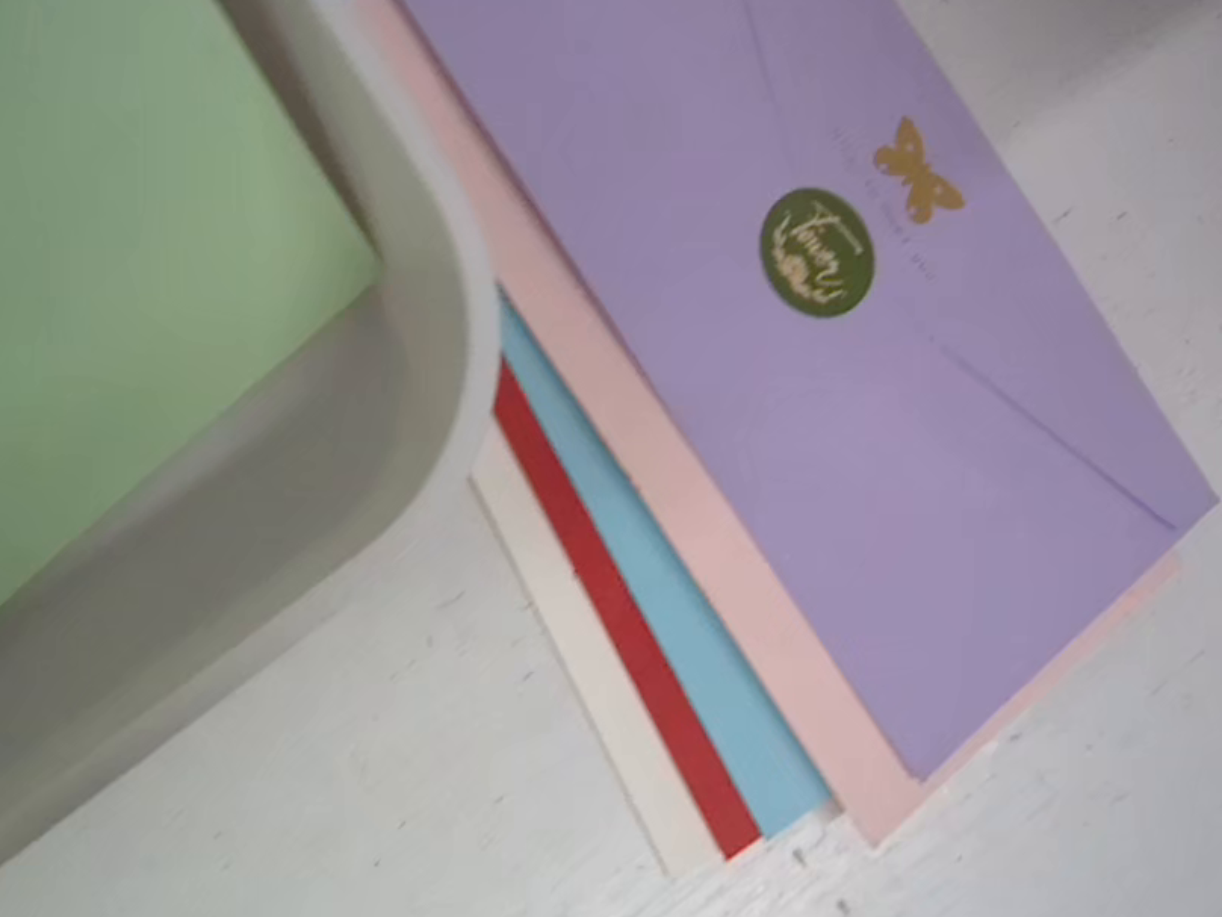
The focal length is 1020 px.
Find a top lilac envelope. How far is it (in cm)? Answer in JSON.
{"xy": [791, 218], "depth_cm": 25.4}
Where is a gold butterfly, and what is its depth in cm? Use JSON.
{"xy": [902, 162], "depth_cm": 25.9}
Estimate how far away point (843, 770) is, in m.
0.250
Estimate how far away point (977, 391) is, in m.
0.259
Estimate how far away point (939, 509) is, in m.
0.256
